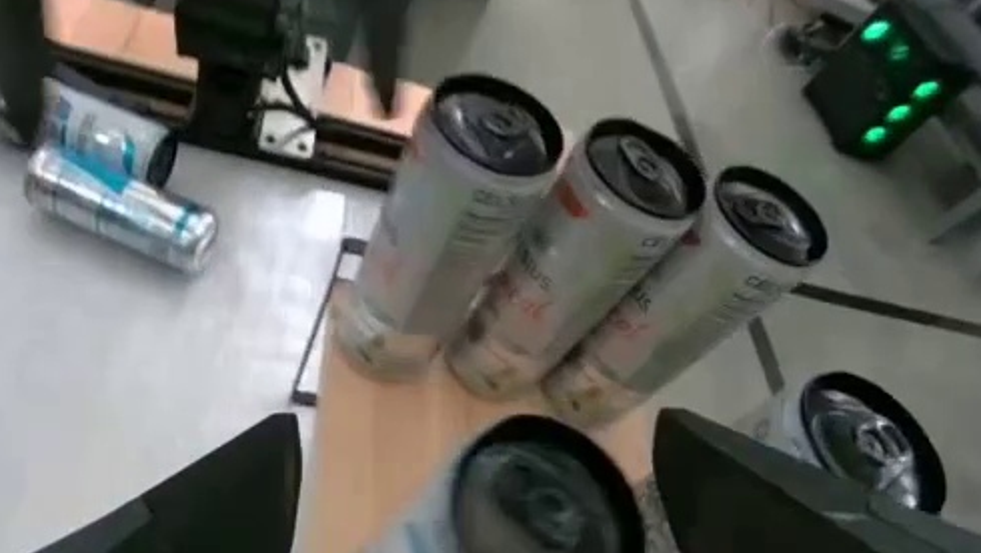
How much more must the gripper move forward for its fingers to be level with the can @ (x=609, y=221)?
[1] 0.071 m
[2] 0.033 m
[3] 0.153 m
3
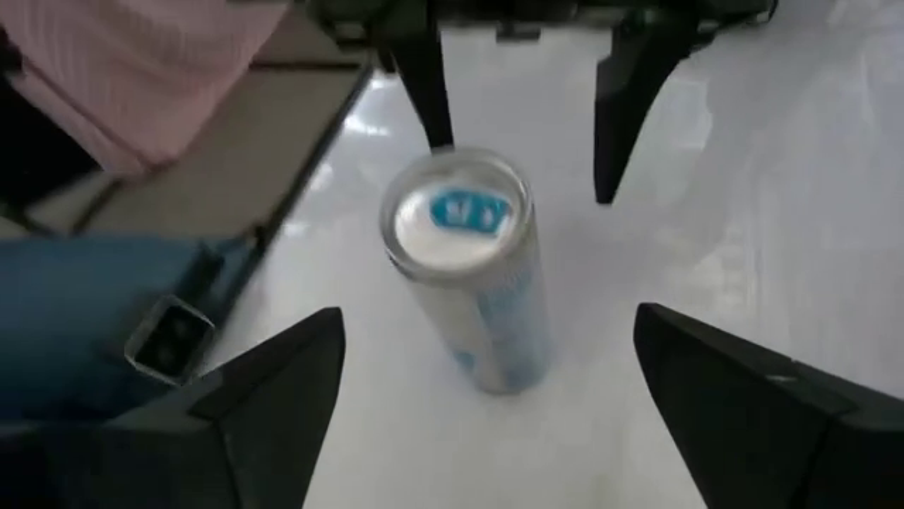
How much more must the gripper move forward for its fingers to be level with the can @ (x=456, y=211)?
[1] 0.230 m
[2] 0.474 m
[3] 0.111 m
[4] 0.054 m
4
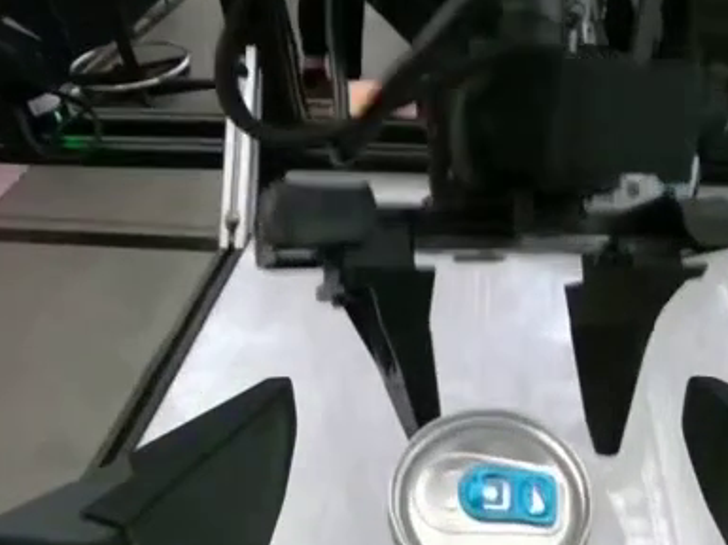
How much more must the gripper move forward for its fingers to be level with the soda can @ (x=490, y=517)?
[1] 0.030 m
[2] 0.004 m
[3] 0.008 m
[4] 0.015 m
1
